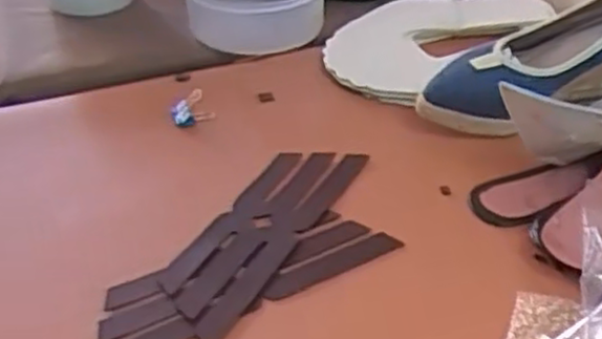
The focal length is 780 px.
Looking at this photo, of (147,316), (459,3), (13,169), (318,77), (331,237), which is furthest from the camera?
(459,3)

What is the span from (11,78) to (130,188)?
0.193m

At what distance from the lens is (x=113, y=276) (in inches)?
21.21

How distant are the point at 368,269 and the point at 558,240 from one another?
133 mm

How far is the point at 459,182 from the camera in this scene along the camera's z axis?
60.6 centimetres

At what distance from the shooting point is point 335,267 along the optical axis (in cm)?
54.1

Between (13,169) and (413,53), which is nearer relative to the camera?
(13,169)

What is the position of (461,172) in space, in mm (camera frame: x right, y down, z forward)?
(129, 2, 614)

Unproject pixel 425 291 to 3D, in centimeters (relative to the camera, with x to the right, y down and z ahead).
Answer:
(8.3, 8.2, 51.4)

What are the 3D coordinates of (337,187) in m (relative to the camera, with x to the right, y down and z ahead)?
(0.028, 0.014, 0.605)

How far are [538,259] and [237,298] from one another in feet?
0.697

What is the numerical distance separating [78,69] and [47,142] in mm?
96

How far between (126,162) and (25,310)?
165 mm

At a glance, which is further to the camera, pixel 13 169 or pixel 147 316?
pixel 13 169

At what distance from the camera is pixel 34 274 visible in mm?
551

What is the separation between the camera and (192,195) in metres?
0.610

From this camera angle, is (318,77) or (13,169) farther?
(318,77)

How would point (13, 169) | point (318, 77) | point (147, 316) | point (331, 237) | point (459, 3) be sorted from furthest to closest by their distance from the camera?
point (459, 3), point (318, 77), point (13, 169), point (331, 237), point (147, 316)

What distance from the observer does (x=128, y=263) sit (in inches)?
21.54

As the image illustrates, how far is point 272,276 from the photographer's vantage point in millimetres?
534

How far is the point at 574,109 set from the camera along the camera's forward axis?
0.540 metres

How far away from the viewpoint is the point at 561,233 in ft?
1.747

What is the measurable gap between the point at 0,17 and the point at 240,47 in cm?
24.4
